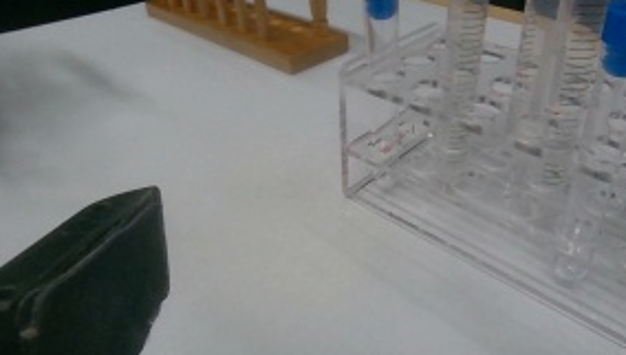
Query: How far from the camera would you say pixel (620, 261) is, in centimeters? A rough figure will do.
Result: 17
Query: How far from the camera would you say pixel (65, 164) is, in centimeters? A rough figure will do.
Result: 30
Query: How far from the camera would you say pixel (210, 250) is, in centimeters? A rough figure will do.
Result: 23
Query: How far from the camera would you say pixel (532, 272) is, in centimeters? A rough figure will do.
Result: 20
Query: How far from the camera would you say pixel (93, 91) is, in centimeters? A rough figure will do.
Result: 38
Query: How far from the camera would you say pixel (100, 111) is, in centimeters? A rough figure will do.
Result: 36
